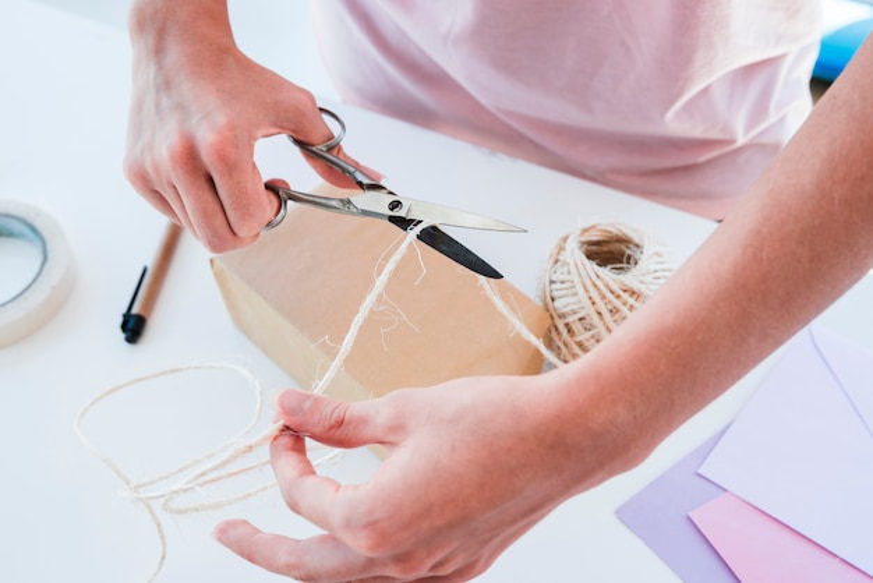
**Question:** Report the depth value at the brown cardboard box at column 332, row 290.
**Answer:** 53.8 cm

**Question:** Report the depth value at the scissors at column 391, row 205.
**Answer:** 51.9 cm

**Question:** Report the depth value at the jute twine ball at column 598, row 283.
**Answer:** 52.3 cm

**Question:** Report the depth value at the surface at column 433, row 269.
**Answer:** 54.4 cm

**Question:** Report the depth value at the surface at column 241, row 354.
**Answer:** 58.0 cm

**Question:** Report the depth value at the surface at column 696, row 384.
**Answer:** 41.5 cm

